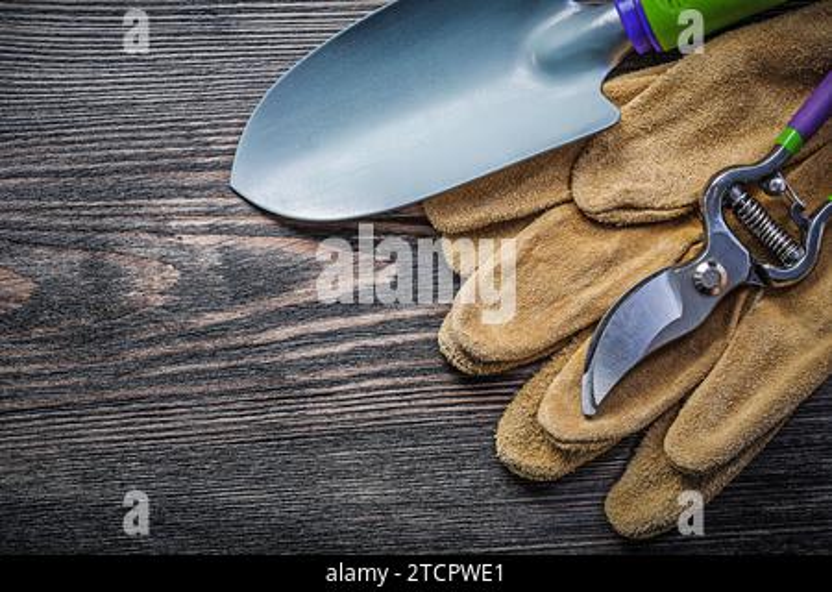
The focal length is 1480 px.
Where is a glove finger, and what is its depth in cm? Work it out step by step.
Location: (557, 283)
Edges: (450, 337), (694, 219)
Apparent size = √((694 - 450)² + (337 - 219)²) = 271 px
Actual size ≈ 8.8 cm
Depth = focal length × actual size / apparent size = 1480 × 8.8 / 271 = 48.1 cm
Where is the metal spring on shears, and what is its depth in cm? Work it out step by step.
Location: (766, 228)
Edges: (731, 193), (797, 259)
Apparent size = √((797 - 731)² + (259 - 193)²) = 93 px
Actual size ≈ 2.9 cm
Depth = focal length × actual size / apparent size = 1480 × 2.9 / 93 = 46.2 cm
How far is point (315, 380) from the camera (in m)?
0.49
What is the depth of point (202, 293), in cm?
49.0
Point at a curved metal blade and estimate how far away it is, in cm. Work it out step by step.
Location: (642, 328)
Edges: (583, 387), (697, 263)
Apparent size = √((697 - 583)² + (387 - 263)²) = 168 px
Actual size ≈ 5.3 cm
Depth = focal length × actual size / apparent size = 1480 × 5.3 / 168 = 46.7 cm
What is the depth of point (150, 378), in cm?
49.0
